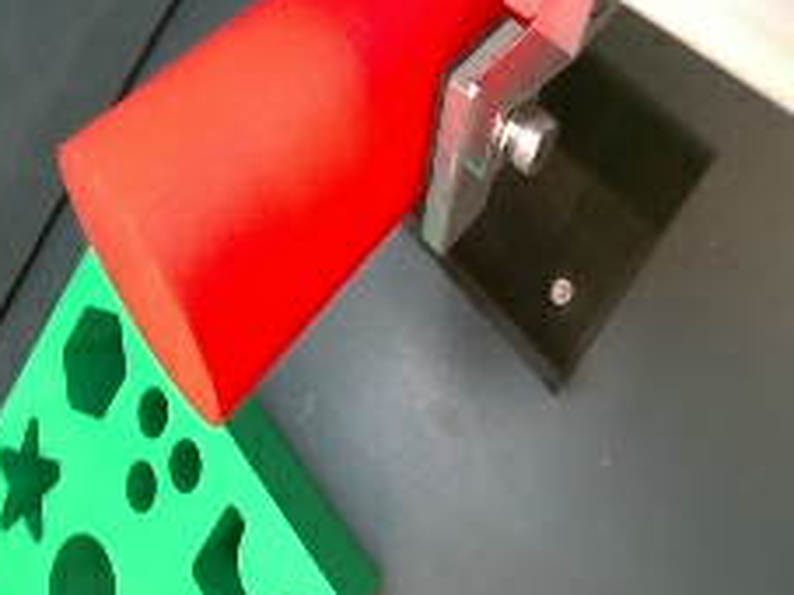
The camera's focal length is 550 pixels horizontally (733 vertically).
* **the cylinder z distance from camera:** 10.1 centimeters
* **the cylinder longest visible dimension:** 9.6 centimeters
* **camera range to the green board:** 31.7 centimeters
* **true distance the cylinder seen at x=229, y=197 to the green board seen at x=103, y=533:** 27.8 centimeters
